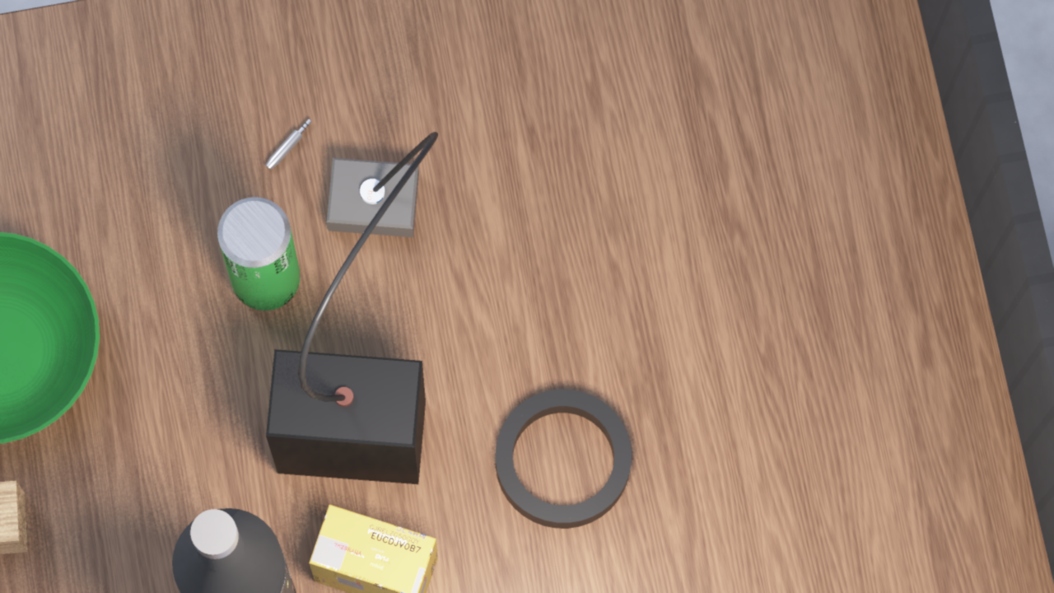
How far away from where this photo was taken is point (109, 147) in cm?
248.2

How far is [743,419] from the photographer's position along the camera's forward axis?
95.82 inches

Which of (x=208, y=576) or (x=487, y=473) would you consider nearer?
(x=208, y=576)

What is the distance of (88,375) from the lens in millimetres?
2387

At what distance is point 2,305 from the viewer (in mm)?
2445

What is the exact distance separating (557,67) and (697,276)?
19.9 cm

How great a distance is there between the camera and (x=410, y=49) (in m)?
2.505

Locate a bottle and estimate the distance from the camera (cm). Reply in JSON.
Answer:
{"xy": [230, 555], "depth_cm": 212.3}

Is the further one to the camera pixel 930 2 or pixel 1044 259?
pixel 930 2

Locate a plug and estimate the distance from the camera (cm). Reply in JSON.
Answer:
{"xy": [286, 147], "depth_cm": 247.5}

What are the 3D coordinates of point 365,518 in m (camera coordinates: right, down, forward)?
(-0.117, 0.161, 2.326)

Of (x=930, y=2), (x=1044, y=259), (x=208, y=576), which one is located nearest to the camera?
(x=208, y=576)

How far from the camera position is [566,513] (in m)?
2.389

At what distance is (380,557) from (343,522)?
3.7 cm

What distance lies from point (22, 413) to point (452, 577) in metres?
0.346

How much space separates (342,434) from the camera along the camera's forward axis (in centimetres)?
228.6

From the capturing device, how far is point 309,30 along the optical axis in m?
2.508

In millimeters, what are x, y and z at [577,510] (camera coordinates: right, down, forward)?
(38, 159, 2390)

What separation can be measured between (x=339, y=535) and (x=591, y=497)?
19.8cm
